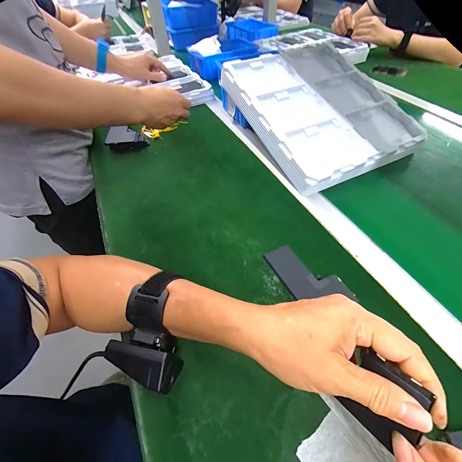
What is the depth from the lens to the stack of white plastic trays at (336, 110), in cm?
46.9
